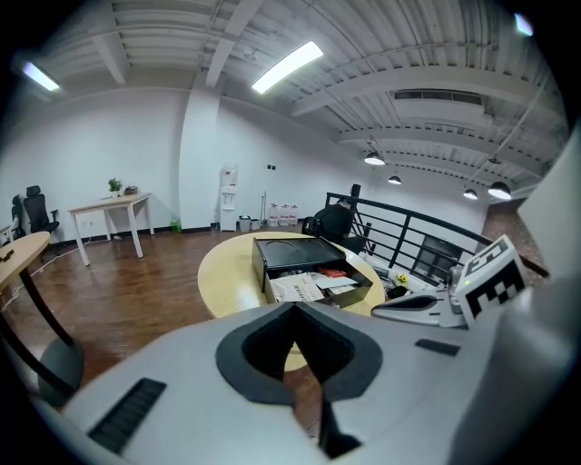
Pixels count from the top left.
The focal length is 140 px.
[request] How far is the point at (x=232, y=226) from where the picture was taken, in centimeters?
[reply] 254.3 centimeters from the camera.
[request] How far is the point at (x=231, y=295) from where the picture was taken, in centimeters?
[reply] 27.8 centimeters from the camera.
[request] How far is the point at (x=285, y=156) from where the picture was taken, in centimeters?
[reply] 297.5 centimeters from the camera.
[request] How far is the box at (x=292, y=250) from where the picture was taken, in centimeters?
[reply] 38.0 centimeters from the camera.
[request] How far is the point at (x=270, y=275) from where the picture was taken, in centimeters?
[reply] 29.4 centimeters from the camera.
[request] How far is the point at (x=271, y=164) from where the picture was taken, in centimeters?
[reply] 286.7 centimeters from the camera.
